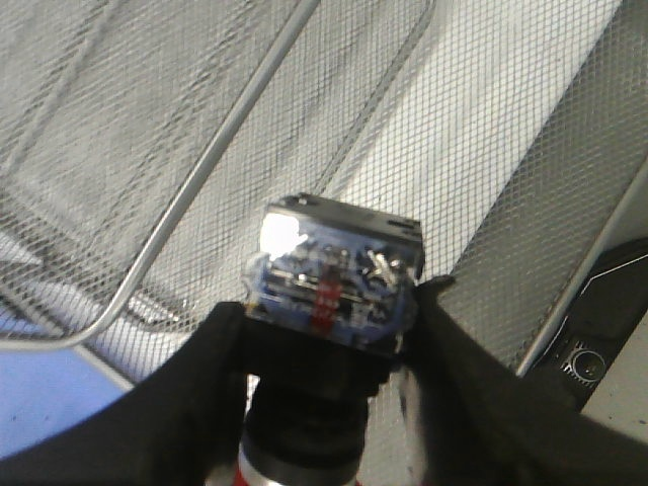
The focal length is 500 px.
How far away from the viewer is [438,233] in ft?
1.073

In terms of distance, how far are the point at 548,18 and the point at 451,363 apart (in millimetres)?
314

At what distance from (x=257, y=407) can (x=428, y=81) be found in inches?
10.90

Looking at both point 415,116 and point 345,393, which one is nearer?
point 345,393

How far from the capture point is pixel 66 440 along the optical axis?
6.4 centimetres

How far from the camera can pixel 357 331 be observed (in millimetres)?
105

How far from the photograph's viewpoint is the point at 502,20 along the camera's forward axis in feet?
1.086

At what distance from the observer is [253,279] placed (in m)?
0.110

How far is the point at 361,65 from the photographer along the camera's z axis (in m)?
0.343

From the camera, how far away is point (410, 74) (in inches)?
13.34

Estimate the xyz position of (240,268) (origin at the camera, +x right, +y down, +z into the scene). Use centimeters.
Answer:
(-5.9, 3.4, 34.8)

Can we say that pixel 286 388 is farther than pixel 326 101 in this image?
No

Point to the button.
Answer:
(584, 363)

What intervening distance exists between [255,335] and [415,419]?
37 millimetres

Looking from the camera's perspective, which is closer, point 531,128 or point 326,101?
point 531,128

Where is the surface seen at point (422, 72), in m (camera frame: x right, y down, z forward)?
(0.066, -0.100, 0.338)

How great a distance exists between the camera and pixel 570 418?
0.068 metres
